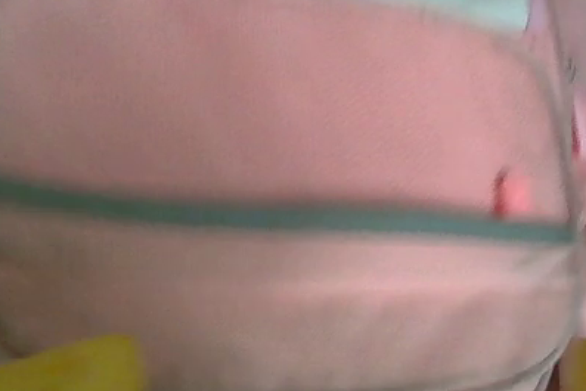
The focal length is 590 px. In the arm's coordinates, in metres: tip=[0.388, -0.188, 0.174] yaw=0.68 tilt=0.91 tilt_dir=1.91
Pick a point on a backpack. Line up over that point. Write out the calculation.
Backpack: at (260, 137)
Where the gripper would land: (237, 376)
Error right in the image ~ 0.002 m
Error up in the image ~ 0.073 m
Image right, in the arm's axes = (cos(yaw), sin(yaw)) = (cos(0.68), sin(0.68)) = (0.778, 0.629)
Image up, in the arm's axes = (-sin(yaw), cos(yaw)) = (-0.629, 0.778)
Move = error right * image right + error up * image up = 0.002 * (0.778, 0.629) + 0.073 * (-0.629, 0.778) = (-0.044, 0.058) m
Goal = tip + move = (0.388, -0.188) + (-0.044, 0.058) = (0.344, -0.130) m
Length of the move = sqrt((-0.044)**2 + 0.058**2) = 0.073 m
Lined up already (within 0.02 m)? 0.073 >= 0.02, so no
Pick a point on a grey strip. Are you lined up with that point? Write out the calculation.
Grey strip: at (260, 216)
Where the gripper would land: (237, 376)
Error right in the image ~ 0.003 m
Error up in the image ~ 0.047 m
Image right, in the arm's axes = (cos(yaw), sin(yaw)) = (cos(0.68), sin(0.68)) = (0.778, 0.629)
Image up, in the arm's axes = (-sin(yaw), cos(yaw)) = (-0.629, 0.778)
Move = error right * image right + error up * image up = 0.003 * (0.778, 0.629) + 0.047 * (-0.629, 0.778) = (-0.027, 0.038) m
Goal = tip + move = (0.388, -0.188) + (-0.027, 0.038) = (0.361, -0.150) m
Length of the move = sqrt((-0.027)**2 + 0.038**2) = 0.047 m
Lined up (within 0.02 m)? 0.047 >= 0.02, so no
